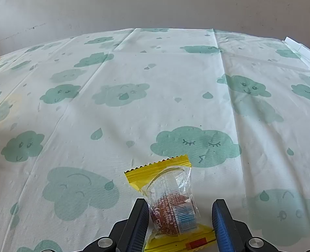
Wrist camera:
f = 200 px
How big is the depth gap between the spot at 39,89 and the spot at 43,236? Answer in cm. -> 15.8 cm.
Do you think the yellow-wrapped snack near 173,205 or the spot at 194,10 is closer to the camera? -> The yellow-wrapped snack near 173,205.
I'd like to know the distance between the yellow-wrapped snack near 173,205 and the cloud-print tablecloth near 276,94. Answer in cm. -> 19.4 cm.
